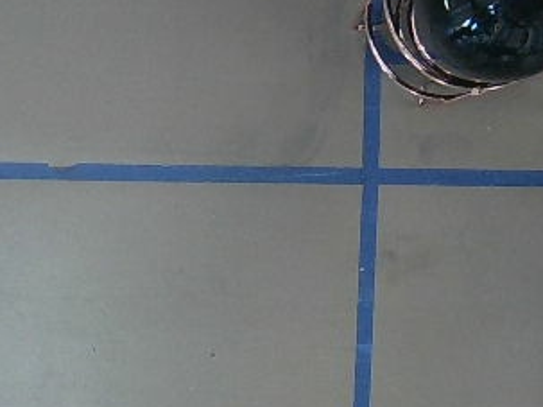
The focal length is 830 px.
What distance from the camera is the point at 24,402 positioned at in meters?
0.498

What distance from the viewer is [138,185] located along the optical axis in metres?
0.493

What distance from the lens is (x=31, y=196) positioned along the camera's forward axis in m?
0.493

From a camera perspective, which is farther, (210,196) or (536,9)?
(210,196)

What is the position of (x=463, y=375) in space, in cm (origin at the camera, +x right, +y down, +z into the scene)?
(11.8, 10.5, 50.0)

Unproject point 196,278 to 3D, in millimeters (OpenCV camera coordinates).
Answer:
(-45, 45, 496)

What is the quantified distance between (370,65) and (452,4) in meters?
0.167

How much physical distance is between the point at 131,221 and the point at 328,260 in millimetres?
120

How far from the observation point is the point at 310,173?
0.494 m

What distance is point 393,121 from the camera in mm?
492

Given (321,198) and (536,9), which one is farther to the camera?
(321,198)

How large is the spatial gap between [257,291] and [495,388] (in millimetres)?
159

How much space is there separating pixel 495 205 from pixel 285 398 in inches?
6.79

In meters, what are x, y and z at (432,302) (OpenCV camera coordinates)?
(0.098, 0.060, 0.497)

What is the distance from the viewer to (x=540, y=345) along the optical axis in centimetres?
49.9

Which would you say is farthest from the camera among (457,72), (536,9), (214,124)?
(214,124)

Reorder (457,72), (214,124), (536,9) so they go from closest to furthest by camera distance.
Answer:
(536,9) → (457,72) → (214,124)

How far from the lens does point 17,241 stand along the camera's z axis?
1.621ft

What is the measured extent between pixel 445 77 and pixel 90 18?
8.47 inches

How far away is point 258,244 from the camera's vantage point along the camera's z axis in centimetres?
49.5

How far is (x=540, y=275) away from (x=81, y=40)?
11.98 inches

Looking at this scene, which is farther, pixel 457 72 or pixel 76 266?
pixel 76 266

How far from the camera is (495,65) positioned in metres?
0.330
